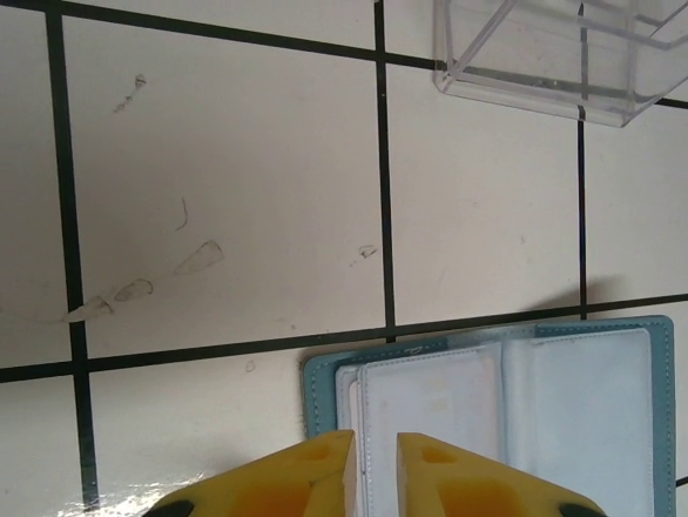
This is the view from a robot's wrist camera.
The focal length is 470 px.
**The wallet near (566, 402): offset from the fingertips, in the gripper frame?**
right by 3.2 inches, down by 2.3 inches, forward by 3.3 inches

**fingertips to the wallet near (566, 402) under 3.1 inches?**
no

